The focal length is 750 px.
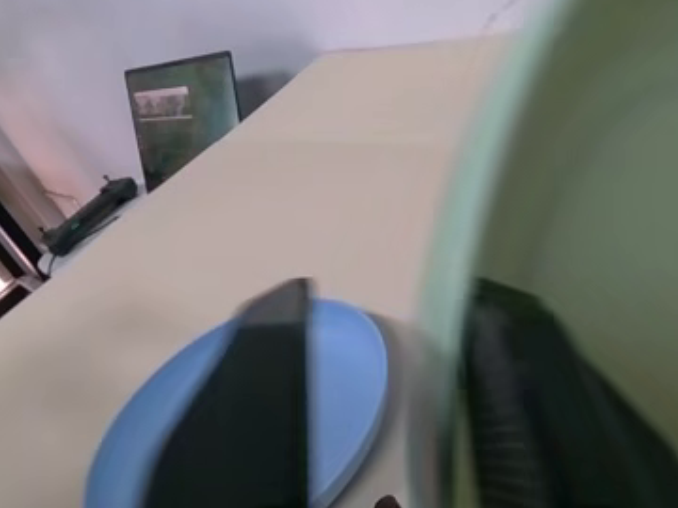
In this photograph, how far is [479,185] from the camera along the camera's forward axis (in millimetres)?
90

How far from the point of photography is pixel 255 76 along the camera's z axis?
107.5 centimetres

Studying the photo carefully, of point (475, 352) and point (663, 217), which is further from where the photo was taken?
point (663, 217)

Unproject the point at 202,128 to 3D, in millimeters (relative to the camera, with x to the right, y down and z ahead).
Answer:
(-197, -181, 1070)

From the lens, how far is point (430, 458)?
0.279 ft

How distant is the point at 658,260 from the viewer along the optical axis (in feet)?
0.473

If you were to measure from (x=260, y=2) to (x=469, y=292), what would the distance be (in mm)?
927

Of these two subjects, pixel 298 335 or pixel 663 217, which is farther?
pixel 663 217

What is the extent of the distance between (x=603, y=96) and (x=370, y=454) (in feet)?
0.889

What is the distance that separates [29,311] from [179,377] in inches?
12.99

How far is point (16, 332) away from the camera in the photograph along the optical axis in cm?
70.9

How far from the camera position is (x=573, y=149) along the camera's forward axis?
13.1 centimetres

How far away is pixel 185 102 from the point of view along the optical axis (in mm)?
1085

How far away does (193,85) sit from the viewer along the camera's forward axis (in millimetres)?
1061

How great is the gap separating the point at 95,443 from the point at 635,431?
1.520 feet

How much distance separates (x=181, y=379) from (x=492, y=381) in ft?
1.362

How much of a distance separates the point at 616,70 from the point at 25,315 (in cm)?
70.0

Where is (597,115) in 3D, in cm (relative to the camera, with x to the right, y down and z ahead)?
(4.6, -2.4, 13.3)

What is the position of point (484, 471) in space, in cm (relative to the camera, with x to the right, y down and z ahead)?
(1.5, 2.2, 7.8)

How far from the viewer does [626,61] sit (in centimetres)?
13.2
